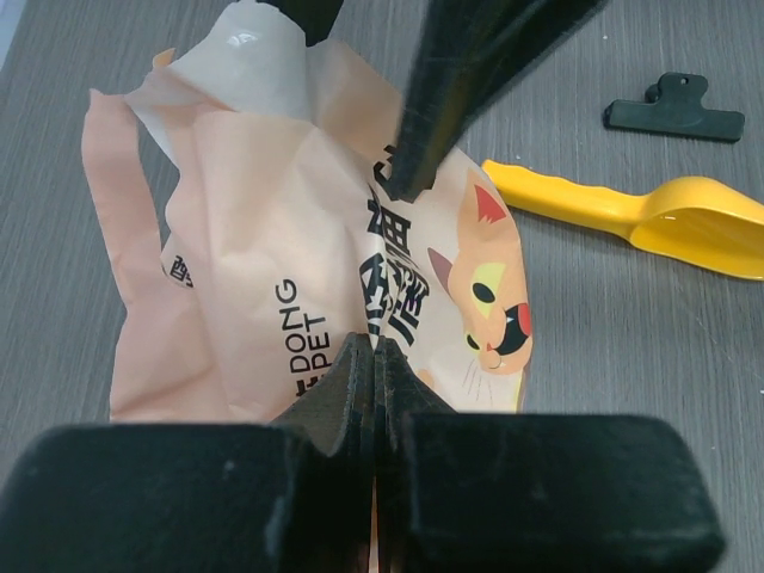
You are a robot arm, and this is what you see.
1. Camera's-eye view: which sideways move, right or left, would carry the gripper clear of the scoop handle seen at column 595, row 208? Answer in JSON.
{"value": "left"}
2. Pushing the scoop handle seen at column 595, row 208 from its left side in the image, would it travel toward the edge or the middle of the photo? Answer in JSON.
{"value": "the edge"}
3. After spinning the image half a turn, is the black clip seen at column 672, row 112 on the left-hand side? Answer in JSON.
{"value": "yes"}
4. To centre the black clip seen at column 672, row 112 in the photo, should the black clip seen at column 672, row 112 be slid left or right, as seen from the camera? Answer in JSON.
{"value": "left"}
